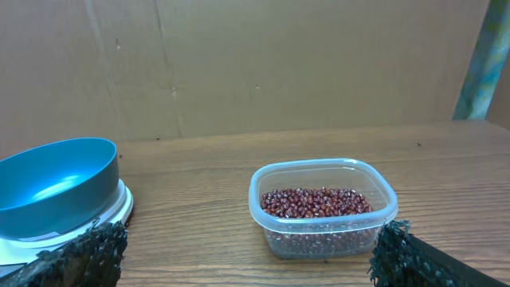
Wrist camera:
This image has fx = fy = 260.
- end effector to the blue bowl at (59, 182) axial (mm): 258
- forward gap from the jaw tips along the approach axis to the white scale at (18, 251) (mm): 151
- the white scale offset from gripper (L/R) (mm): left 280
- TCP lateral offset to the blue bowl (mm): left 299
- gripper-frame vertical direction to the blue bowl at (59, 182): down
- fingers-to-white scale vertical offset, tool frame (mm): down 175
